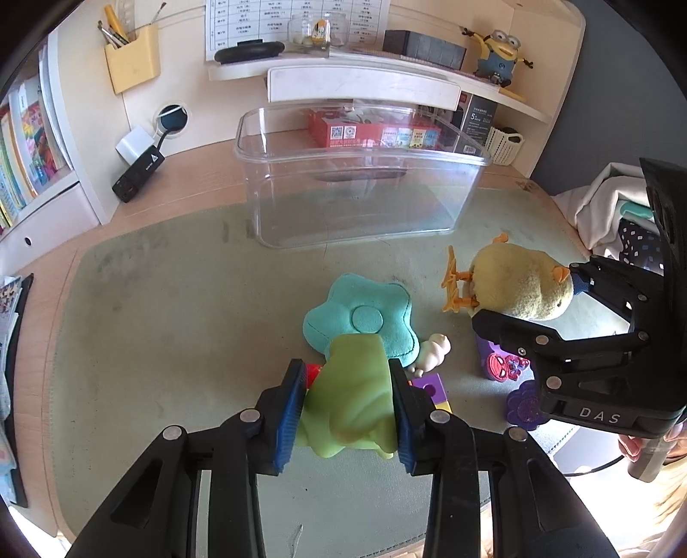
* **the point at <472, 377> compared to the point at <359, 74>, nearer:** point at <472, 377>
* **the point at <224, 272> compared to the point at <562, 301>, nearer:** point at <562, 301>
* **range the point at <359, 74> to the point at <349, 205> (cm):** 16
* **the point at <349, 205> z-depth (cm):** 21
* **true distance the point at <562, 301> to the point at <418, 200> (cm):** 15
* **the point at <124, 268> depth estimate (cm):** 21
